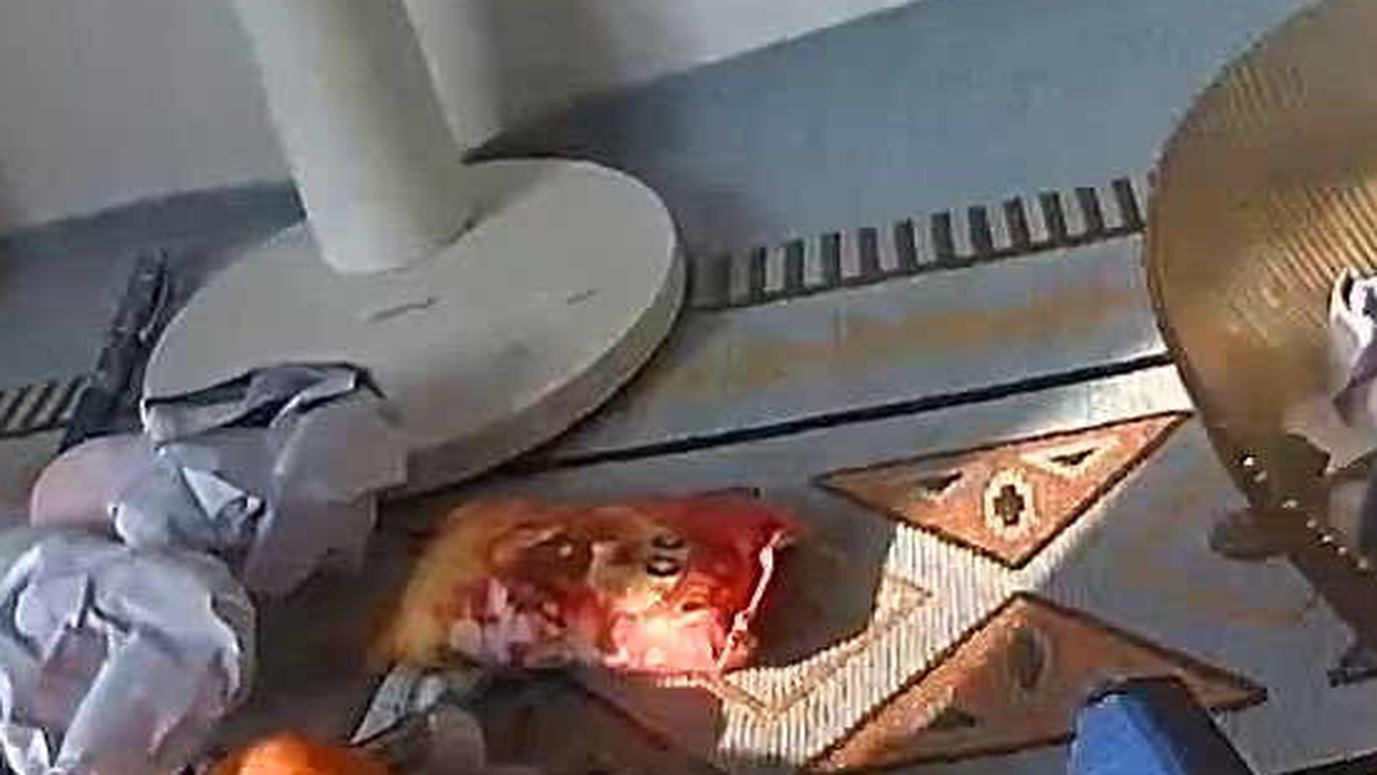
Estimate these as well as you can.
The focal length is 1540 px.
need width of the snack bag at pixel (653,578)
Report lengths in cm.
3.3 cm

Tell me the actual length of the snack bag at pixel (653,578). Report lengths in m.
0.076 m

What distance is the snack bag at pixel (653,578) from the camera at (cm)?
29.8 cm

